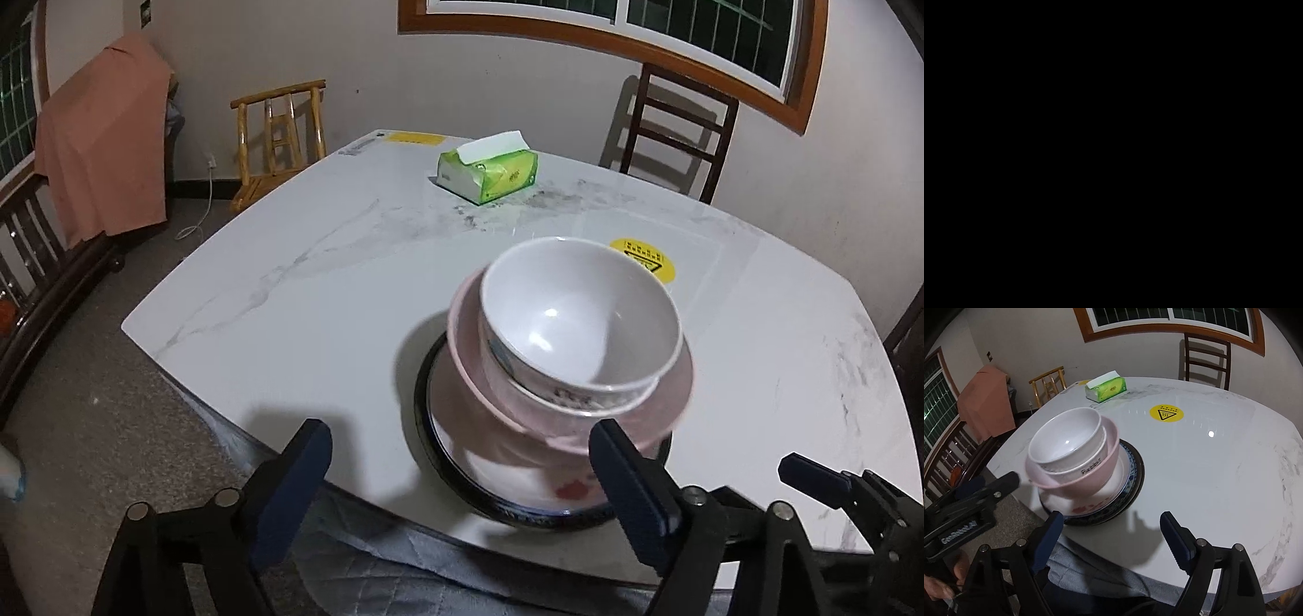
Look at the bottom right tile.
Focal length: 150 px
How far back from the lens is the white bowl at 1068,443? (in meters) 0.24 meters
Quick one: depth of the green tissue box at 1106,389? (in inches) 18 inches
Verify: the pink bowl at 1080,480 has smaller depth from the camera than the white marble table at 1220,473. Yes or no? yes
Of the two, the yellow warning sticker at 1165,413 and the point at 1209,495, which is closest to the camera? the point at 1209,495
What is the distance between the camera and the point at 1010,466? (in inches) 15 inches
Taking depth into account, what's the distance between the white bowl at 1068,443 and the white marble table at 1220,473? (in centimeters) 28 centimeters
